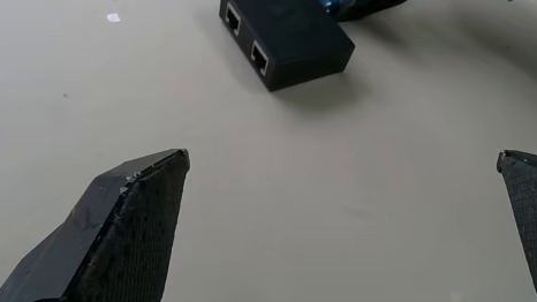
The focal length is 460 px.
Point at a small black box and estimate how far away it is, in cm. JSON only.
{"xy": [288, 37], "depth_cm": 21.3}
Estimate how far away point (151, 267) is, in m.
0.080
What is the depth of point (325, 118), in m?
0.217
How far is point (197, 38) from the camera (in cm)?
22.7
